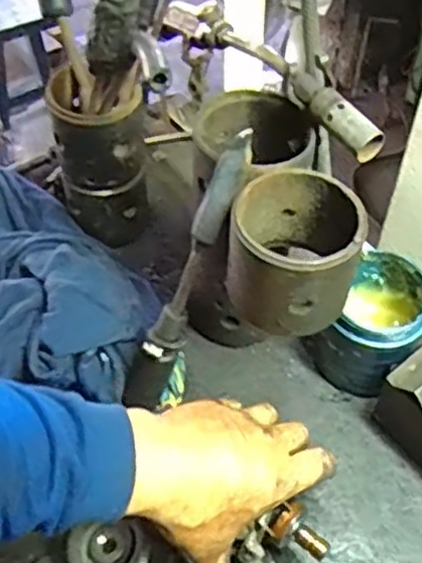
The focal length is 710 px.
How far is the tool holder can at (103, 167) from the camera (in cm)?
67.5
